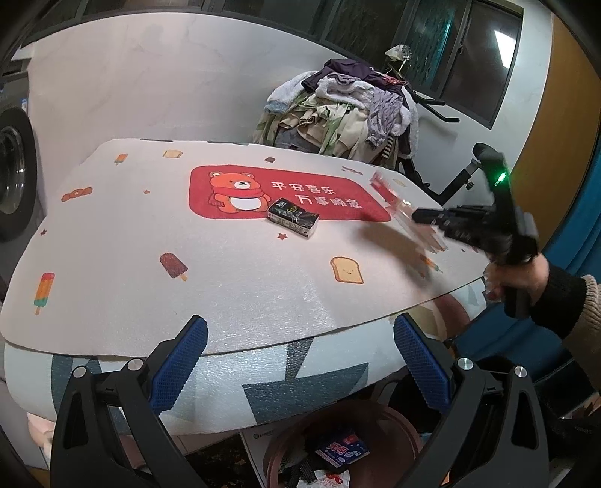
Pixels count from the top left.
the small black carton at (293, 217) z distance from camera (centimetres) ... 31
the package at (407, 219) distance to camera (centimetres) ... 31
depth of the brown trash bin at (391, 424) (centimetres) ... 29
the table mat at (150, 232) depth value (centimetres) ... 23
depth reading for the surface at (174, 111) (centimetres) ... 83
